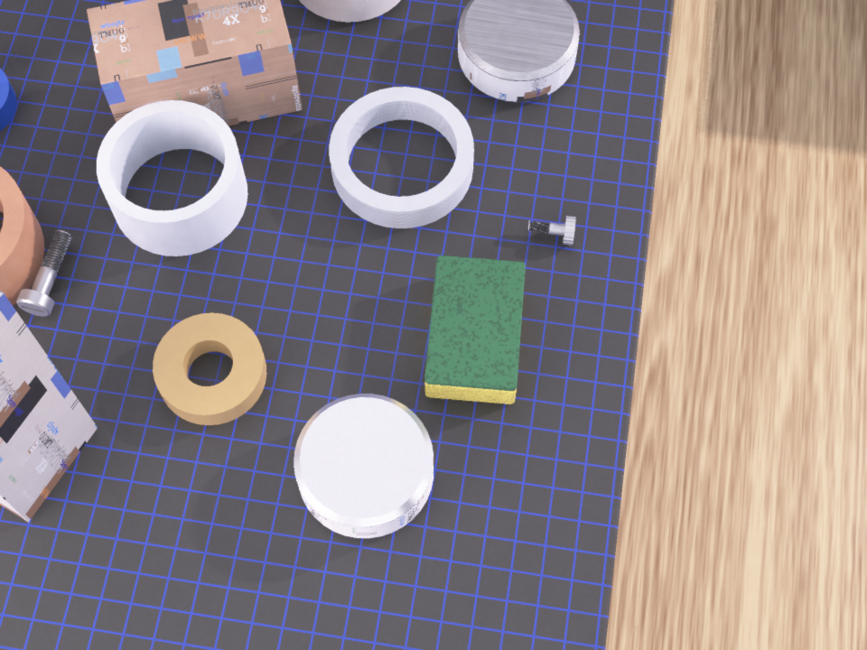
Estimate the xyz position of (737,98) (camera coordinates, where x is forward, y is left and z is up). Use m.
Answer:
(1.801, -0.411, 0.306)

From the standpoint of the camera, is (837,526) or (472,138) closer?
(472,138)

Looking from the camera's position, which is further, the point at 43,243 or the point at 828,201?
the point at 828,201

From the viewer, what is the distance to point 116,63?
869 mm

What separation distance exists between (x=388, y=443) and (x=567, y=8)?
34.5cm

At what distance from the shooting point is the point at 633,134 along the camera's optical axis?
3.084 feet

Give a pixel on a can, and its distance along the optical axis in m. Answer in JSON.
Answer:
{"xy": [364, 465], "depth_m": 0.806}

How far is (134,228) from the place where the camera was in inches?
34.56

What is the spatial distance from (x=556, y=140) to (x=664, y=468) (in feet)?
2.440

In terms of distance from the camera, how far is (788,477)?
1.587 metres

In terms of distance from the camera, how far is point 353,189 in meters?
0.895

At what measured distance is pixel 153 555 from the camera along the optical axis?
0.819 metres

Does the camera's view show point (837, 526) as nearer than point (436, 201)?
No

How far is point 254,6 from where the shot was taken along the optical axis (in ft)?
2.909

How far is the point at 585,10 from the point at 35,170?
41.2 centimetres

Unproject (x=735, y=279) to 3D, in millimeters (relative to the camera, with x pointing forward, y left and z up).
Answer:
(1692, -383, 58)

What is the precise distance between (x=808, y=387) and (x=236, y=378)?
981 mm

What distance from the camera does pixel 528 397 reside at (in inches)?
33.87
